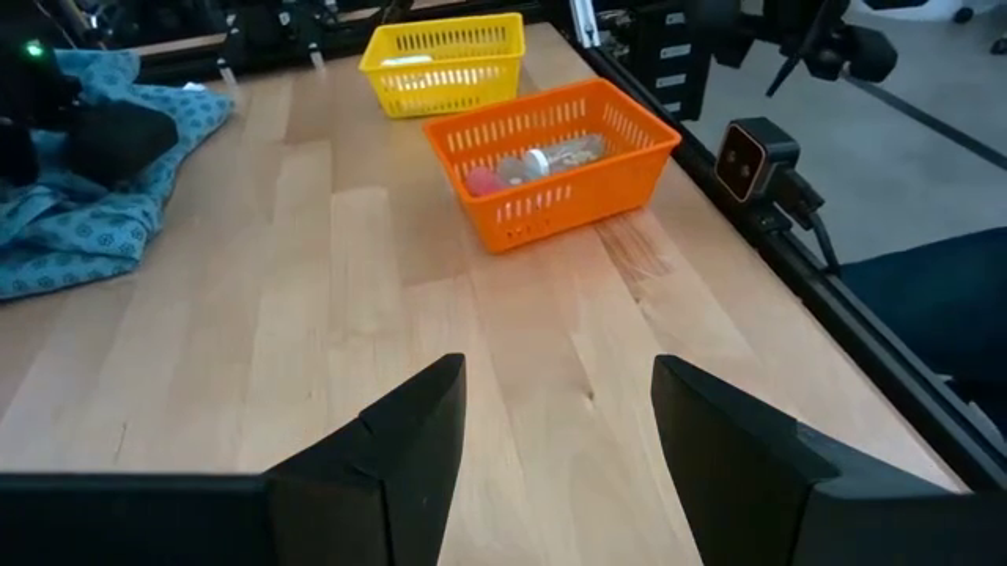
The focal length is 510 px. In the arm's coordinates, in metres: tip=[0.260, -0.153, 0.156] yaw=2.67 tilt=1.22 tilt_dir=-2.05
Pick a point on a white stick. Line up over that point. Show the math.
White stick: at (543, 158)
Where the gripper would land: below the image
Gap right in the image ≈ 0.017 m
Gap up in the image ≈ 0.303 m
Image right, in the arm's axes = (cos(yaw), sin(yaw)) = (cos(2.67), sin(2.67)) = (-0.891, 0.454)
Image up, in the arm's axes = (-sin(yaw), cos(yaw)) = (-0.454, -0.891)
Move = gap right × image right + gap up × image up = 0.017 × (-0.891, 0.454) + 0.303 × (-0.454, -0.891) = (-0.153, -0.262) m
New position = tip + move = (0.260, -0.153) + (-0.153, -0.262) = (0.107, -0.415) m
Length of the move = √((-0.153)² + (-0.262)²) = 0.303 m
Lined up to begin with (within 0.02 m)? 0.303 ≥ 0.02, so no
